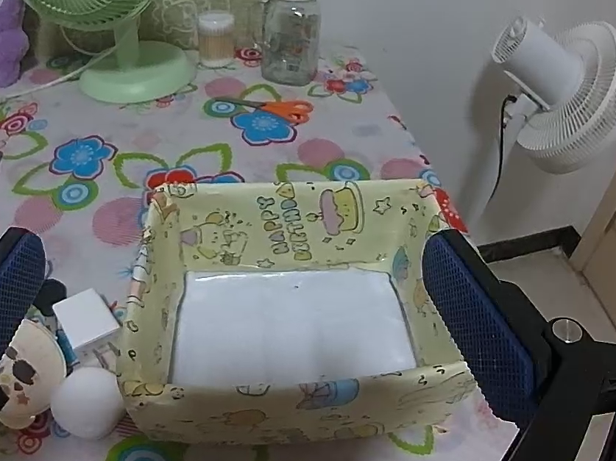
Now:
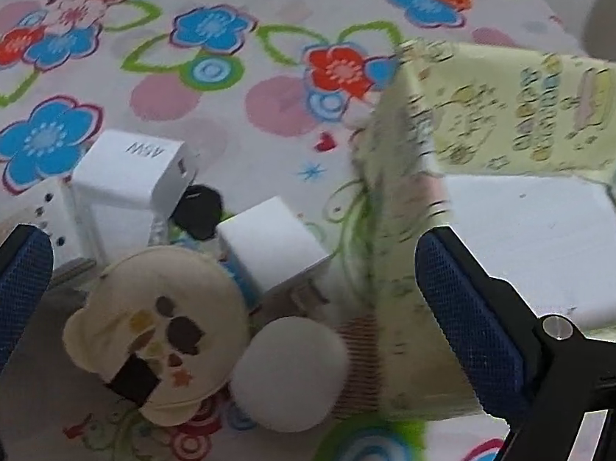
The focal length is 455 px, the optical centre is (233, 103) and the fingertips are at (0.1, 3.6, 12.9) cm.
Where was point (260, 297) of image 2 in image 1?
[73, 351]
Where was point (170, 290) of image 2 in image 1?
[13, 343]
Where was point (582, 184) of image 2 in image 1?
[361, 274]
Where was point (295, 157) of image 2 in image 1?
[120, 260]
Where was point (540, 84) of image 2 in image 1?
[278, 206]
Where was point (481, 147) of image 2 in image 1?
[244, 253]
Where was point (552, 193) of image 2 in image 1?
[327, 283]
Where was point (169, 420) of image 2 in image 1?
[14, 425]
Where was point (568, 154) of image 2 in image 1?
[331, 253]
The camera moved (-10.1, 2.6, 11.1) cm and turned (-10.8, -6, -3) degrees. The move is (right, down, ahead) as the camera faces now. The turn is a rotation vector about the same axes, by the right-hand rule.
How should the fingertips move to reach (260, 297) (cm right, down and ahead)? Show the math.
Same point in image 1: (73, 351)
Lens distortion: too large to triangulate
Depth by eye: about 19.3 cm
Right of the camera: about 1.2 cm
Down from the camera: about 8.8 cm
From the fingertips = (right, down, depth) - fingertips = (1.2, 8.8, 19.3) - (0.1, 3.6, 12.9) = (1.1, 5.2, 6.4) cm
Would closing now pinch that exact spot? no
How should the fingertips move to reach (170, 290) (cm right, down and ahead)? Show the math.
Same point in image 1: (13, 343)
Lens distortion: too large to triangulate
Depth by eye: about 18.1 cm
Right of the camera: about -2.7 cm
Down from the camera: about 8.0 cm
From the fingertips = (right, down, depth) - fingertips = (-2.7, 8.0, 18.1) - (0.1, 3.6, 12.9) = (-2.8, 4.4, 5.2) cm
Would closing now pinch that exact spot? no
